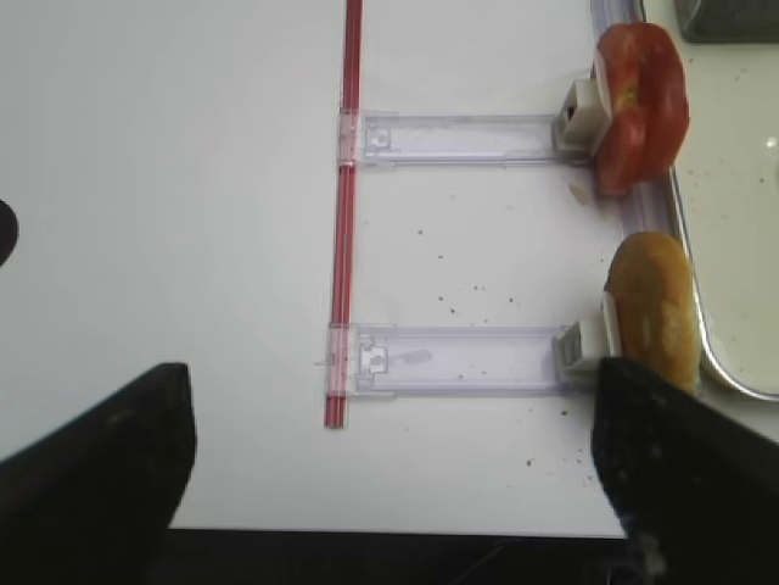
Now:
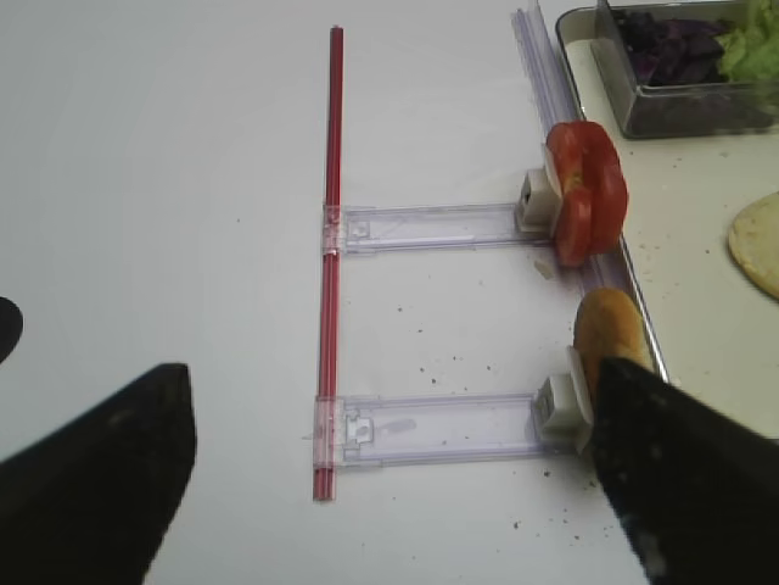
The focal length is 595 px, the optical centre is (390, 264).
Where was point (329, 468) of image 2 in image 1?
[341, 396]
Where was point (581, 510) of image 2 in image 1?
hidden
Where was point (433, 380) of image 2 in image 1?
[452, 310]
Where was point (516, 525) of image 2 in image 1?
[529, 463]
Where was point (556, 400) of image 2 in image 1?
[585, 346]
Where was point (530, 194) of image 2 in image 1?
[574, 108]
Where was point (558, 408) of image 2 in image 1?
[585, 355]
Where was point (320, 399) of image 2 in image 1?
[333, 325]
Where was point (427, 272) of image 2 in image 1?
[452, 191]
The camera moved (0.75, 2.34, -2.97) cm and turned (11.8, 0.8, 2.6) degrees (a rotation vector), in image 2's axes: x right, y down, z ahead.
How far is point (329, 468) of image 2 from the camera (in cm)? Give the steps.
Match in image 1: (341, 396)
Lens distortion: small
Without the rotation = (341, 396) rotated by (-11.8, -0.8, -2.6) degrees = (338, 535)
Parallax in y = 535 - 468 = 67 px
Pixels from centre = 535 - 264 = 271 px
Depth = (focal length × move down - pixels from centre × move ahead) / parallax = (595 × 2.34 - 271 × (-2.97)) / 67 = (1392.3 - (-804.87)) / 67 = 2197.17 / 67 = 32.8 cm
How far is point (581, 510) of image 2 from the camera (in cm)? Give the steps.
Match in image 1: hidden, so can't triangulate
Depth ≈ 30.7 cm
